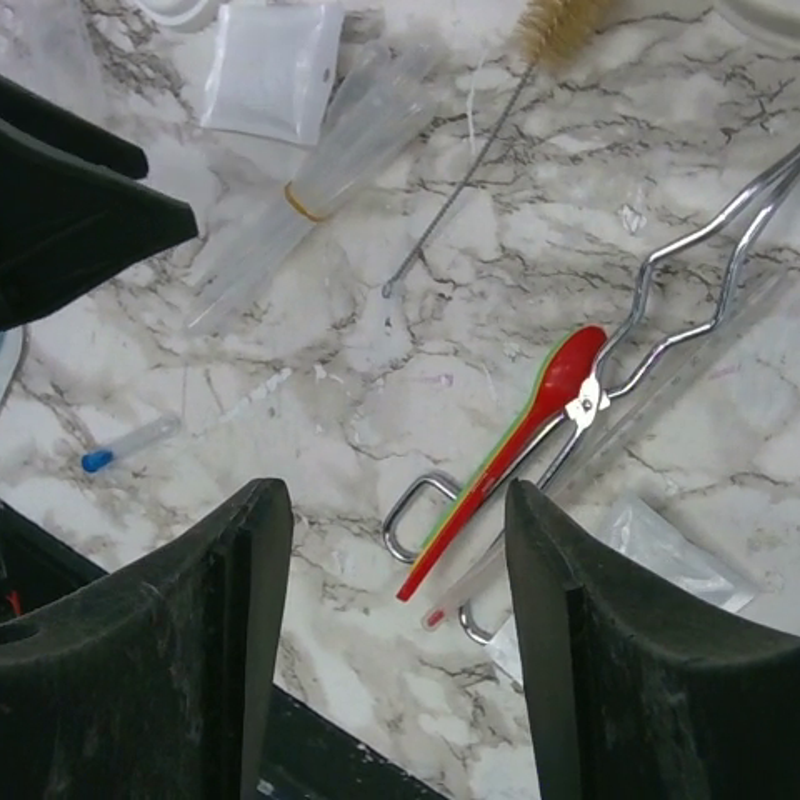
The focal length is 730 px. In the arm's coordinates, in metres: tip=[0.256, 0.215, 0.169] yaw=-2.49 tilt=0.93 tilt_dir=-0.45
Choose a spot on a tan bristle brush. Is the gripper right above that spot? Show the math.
Tan bristle brush: at (547, 54)
Spot straight below the gripper: (609, 427)
Offset right in the image ≈ -0.026 m
Offset up in the image ≈ 0.143 m
Image right, in the arm's axes = (cos(yaw), sin(yaw)) = (cos(-2.49), sin(-2.49)) = (-0.795, -0.606)
Image up, in the arm's axes = (-sin(yaw), cos(yaw)) = (0.606, -0.795)
Move = offset right × image right + offset up × image up = -0.026 × (-0.795, -0.606) + 0.143 × (0.606, -0.795) = (0.107, -0.098) m
New position = tip + move = (0.256, 0.215) + (0.107, -0.098) = (0.363, 0.117) m
Length of the move = √(0.107² + (-0.098)²) = 0.145 m
Lined up (within 0.02 m)? 0.145 ≥ 0.02, so no
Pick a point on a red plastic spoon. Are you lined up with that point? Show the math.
Red plastic spoon: at (565, 367)
Spot straight below the gripper: (609, 427)
Offset right in the image ≈ -0.016 m
Offset up in the image ≈ 0.022 m
Image right, in the arm's axes = (cos(yaw), sin(yaw)) = (cos(-2.49), sin(-2.49)) = (-0.795, -0.606)
Image up, in the arm's axes = (-sin(yaw), cos(yaw)) = (0.606, -0.795)
Move = offset right × image right + offset up × image up = -0.016 × (-0.795, -0.606) + 0.022 × (0.606, -0.795) = (0.026, -0.008) m
New position = tip + move = (0.256, 0.215) + (0.026, -0.008) = (0.282, 0.207) m
Length of the move = √(0.026² + (-0.008)²) = 0.027 m
Lined up (within 0.02 m)? 0.027 ≥ 0.02, so no
